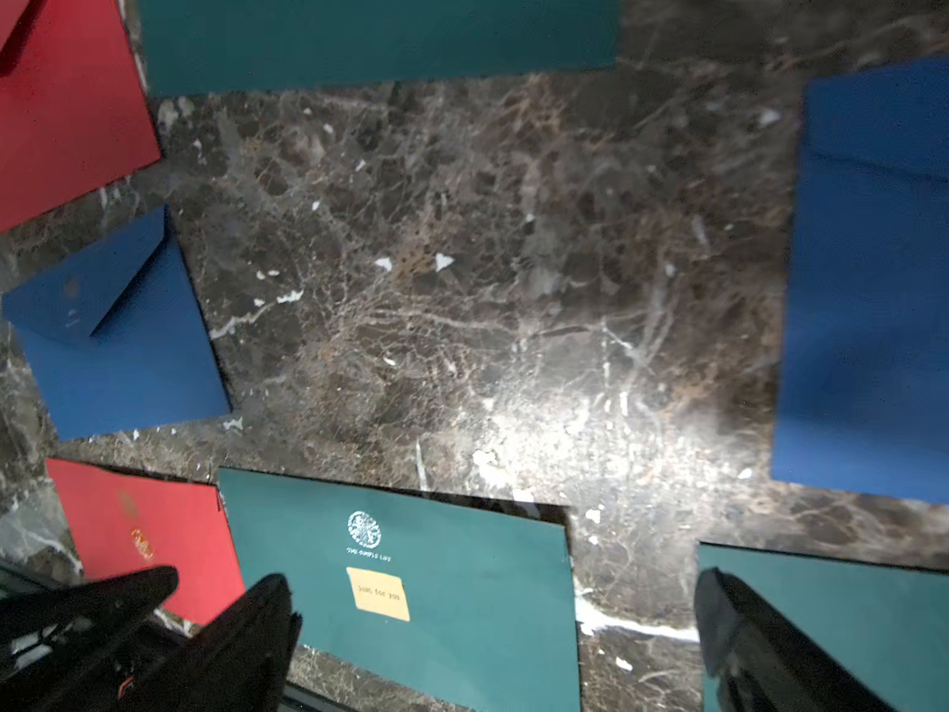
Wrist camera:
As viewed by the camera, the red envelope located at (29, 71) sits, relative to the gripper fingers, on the left.
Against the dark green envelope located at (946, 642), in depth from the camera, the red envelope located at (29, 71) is farther.
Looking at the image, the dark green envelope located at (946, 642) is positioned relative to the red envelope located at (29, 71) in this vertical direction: down.
